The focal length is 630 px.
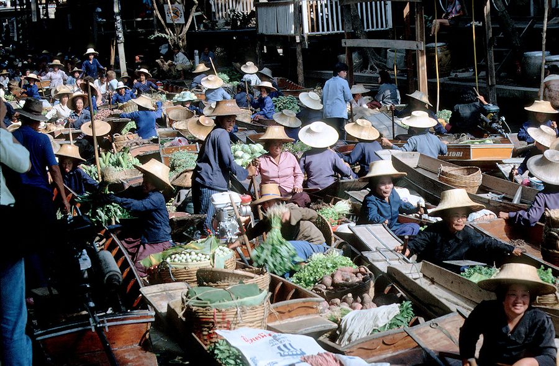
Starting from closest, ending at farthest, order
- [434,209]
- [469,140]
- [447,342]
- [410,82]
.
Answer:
[447,342] → [434,209] → [469,140] → [410,82]

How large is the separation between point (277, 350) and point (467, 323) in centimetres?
137

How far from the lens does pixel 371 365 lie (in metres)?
4.52

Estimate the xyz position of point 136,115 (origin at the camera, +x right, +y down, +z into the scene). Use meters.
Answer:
(-3.18, -1.51, 14.12)

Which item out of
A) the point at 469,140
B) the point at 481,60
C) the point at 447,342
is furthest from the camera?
the point at 481,60

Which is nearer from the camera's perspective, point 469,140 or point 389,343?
point 389,343

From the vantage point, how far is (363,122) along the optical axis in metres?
10.4

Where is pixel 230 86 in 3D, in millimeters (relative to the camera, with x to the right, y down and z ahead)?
(-1616, -3151, 20781)

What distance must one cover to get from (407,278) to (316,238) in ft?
5.08

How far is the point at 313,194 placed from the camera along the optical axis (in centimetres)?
978

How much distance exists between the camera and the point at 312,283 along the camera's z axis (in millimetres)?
6660

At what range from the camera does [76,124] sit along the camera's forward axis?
1479 cm

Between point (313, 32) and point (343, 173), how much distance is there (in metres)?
11.2

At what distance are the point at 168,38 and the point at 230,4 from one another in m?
3.98

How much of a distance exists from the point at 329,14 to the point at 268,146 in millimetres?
11590

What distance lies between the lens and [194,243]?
7004 mm

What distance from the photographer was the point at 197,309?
17.0ft

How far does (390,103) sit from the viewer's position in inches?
604

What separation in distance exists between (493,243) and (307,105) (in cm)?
807

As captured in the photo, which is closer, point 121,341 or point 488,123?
point 121,341

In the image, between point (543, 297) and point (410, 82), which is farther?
point (410, 82)

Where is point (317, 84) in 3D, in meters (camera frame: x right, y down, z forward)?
(1.24, -3.25, 21.03)

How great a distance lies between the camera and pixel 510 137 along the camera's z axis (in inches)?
460
